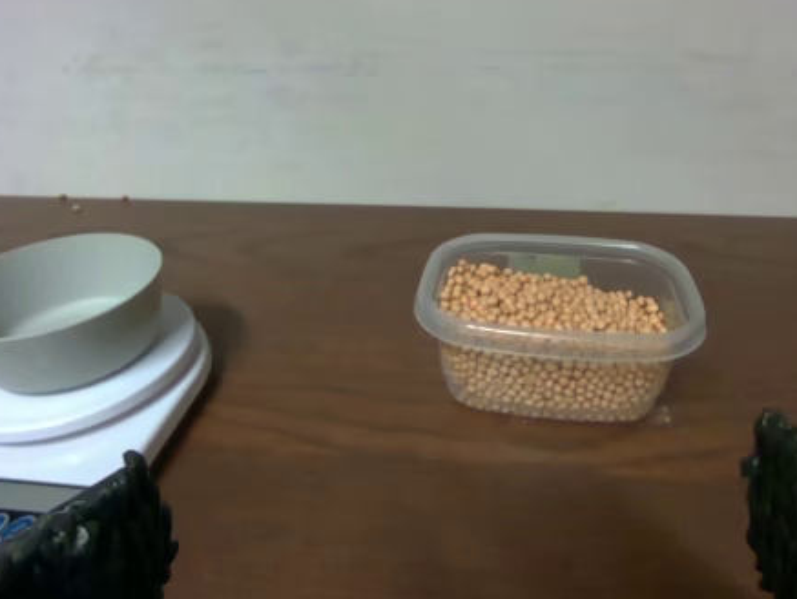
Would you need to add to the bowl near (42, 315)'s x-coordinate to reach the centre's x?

Yes

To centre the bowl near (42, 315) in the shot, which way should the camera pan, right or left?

Left

